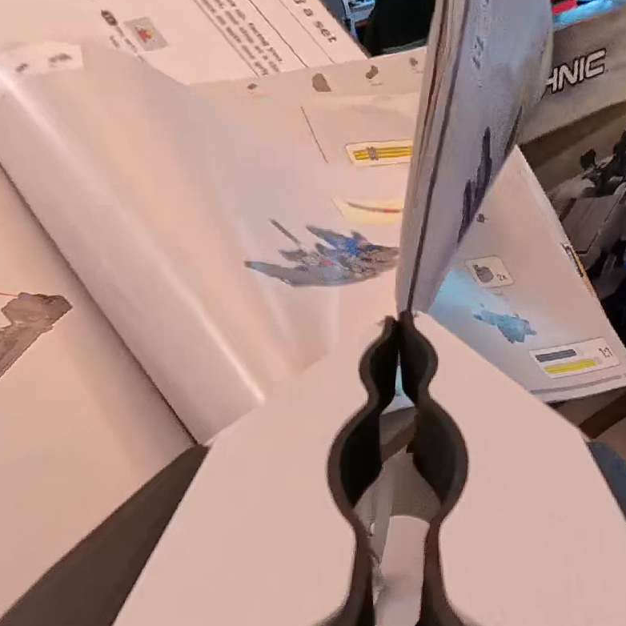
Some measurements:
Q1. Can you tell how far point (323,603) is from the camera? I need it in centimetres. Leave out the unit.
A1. 6.9

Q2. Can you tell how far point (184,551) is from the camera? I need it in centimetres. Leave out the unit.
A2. 7.8

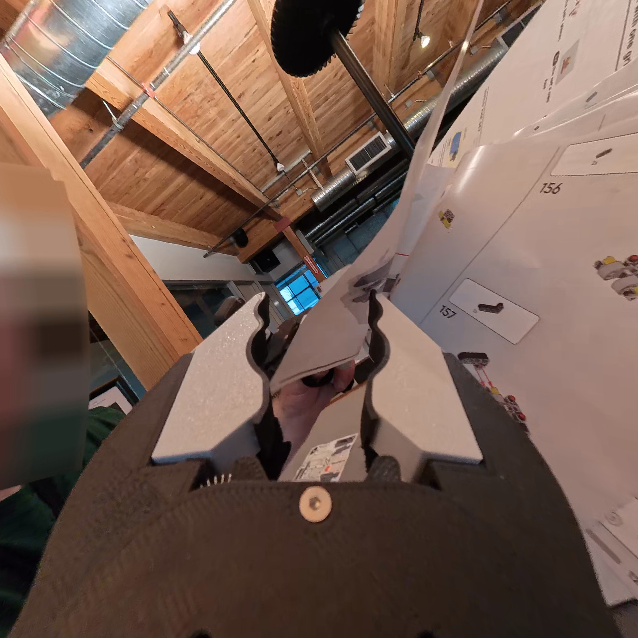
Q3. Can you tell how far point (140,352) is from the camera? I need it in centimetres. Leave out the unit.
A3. 86.0

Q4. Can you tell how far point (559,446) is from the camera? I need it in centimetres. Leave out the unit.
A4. 12.6

